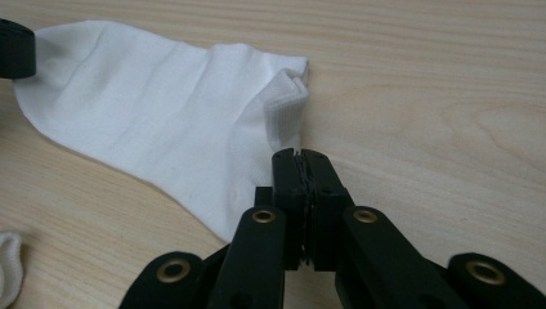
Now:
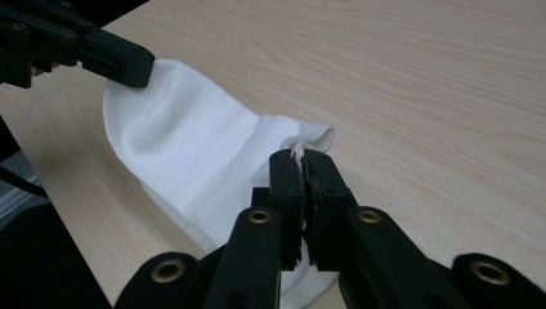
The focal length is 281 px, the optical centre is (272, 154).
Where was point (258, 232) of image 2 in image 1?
on the gripper
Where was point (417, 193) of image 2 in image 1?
[162, 203]
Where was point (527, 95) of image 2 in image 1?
[303, 14]
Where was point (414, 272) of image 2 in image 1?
on the gripper
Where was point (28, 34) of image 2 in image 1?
out of view
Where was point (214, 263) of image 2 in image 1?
on the gripper
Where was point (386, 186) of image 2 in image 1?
[121, 205]
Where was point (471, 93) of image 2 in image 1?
[241, 28]
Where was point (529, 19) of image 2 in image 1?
out of view
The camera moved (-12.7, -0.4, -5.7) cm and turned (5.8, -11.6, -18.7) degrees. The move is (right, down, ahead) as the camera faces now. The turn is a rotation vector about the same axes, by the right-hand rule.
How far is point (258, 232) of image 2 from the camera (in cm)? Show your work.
In image 1: it moves with the camera, so can't triangulate
Depth by eye ≈ 6.5 cm
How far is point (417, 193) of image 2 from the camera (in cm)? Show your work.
In image 1: (162, 203)
Lens distortion: small
Corrected for the turn = (162, 203) rotated by (-5.8, 11.6, 18.7) degrees = (208, 201)
Shift in x = 208 - 417 = -209 px
Pixels from centre = 208 - 272 = -64 px
Depth = (focal length · move right - pixels from centre · move ahead) / shift = (281 · (-12.7) - (-64) · (-5.7)) / (-209) = (-3568.7 - 364.8) / (-209) = -3933.5 / (-209) = 18.8 cm
